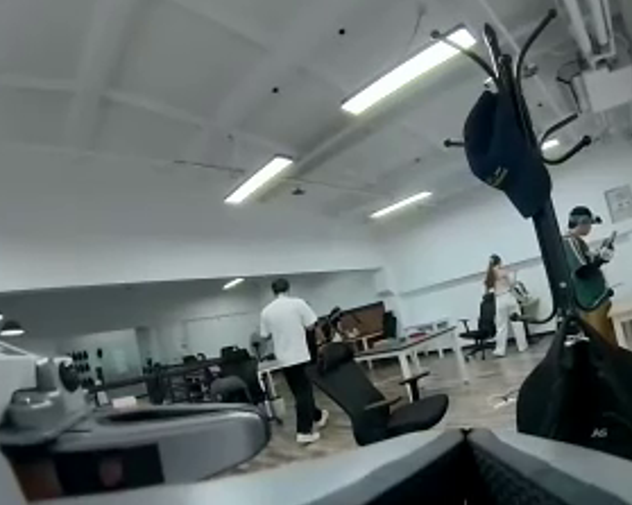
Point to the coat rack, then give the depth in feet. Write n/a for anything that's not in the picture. column 547, row 238, 1.9 ft
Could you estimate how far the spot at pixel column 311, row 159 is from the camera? 15.8 ft
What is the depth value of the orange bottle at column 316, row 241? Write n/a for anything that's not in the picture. n/a
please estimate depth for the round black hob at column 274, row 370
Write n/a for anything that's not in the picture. n/a
